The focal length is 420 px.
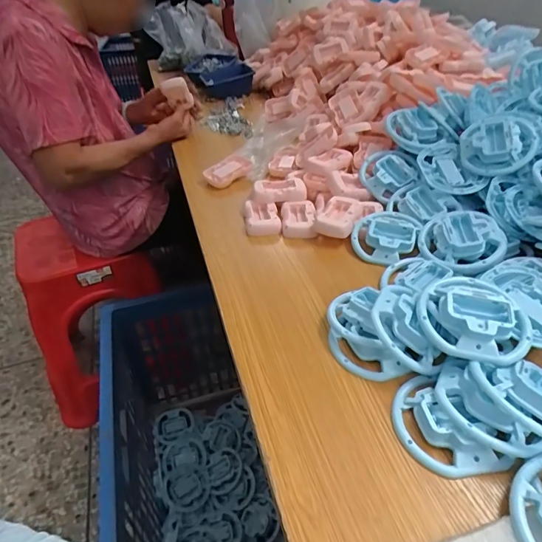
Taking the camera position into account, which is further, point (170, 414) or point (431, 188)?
point (170, 414)

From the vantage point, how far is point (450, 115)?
0.686m

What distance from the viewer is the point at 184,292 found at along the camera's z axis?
0.965m

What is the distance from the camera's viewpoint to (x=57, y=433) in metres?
1.161

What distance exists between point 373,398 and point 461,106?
520 mm

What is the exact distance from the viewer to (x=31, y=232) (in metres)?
1.076

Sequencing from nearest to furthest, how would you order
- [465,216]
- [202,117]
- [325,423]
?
[325,423]
[465,216]
[202,117]

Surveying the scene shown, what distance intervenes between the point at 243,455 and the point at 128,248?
56.0cm

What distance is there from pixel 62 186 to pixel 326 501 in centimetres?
75.7

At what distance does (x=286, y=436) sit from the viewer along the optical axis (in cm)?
37.7

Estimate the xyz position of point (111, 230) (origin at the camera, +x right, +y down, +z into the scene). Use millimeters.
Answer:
(-354, -89, 939)

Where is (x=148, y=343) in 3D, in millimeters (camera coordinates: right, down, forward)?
(-295, 175, 1022)

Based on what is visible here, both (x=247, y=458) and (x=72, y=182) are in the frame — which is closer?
(x=72, y=182)

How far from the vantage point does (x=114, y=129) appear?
0.928 meters

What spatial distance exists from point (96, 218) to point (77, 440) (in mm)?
629

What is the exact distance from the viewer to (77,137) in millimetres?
796

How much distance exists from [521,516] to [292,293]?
0.307 meters

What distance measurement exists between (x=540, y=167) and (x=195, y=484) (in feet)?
2.953

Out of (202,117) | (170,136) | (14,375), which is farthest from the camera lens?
(14,375)

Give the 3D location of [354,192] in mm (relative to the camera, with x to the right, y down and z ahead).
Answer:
(132, -125, 671)

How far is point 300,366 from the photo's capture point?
0.440m

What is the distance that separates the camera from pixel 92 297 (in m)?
1.032

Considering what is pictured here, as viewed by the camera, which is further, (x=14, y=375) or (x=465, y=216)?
(x=14, y=375)
